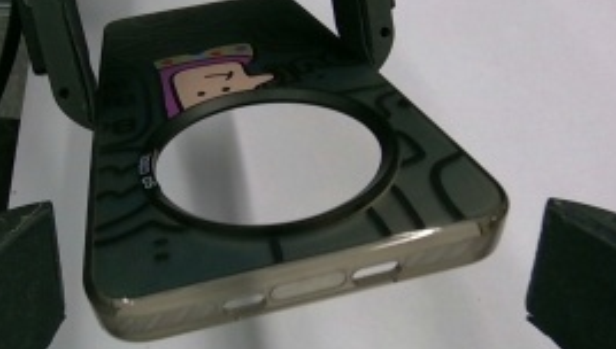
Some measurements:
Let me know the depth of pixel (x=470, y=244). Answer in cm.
9.2 cm
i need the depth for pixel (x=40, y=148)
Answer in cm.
20.6 cm
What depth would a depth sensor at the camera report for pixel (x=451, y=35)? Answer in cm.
35.8 cm
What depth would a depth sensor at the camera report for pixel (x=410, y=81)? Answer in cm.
30.9 cm
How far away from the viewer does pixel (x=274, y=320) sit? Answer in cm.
18.6 cm
